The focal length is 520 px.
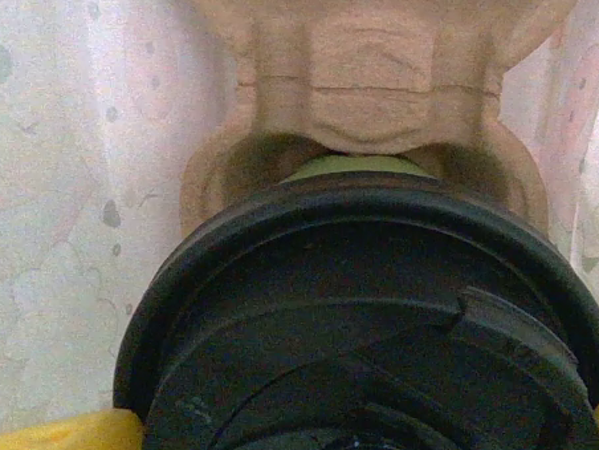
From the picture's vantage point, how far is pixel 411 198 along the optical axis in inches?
3.28

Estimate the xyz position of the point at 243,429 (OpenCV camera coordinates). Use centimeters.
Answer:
(-0.9, 3.1, 8.1)

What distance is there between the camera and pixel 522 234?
0.273ft

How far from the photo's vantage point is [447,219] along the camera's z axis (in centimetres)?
8.4

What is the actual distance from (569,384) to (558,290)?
0.019m

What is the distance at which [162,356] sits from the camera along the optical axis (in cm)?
9.2

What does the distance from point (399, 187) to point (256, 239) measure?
0.083ft

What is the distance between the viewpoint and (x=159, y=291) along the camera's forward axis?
3.61 inches

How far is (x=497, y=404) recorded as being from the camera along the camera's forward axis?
74 mm

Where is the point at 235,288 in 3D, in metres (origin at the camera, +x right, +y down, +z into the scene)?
(-0.010, 0.010, 0.083)

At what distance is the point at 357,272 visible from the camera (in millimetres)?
76

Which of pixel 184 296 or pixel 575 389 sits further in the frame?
pixel 184 296

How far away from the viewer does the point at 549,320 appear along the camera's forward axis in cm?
8.4

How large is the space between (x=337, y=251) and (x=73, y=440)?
4.8 cm

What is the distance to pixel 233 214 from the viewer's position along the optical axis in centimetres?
9.0

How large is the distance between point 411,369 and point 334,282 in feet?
0.055

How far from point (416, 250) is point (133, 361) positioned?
5.4cm

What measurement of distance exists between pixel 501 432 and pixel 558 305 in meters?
0.025

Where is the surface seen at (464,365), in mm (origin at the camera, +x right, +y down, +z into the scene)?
(24, 20, 72)
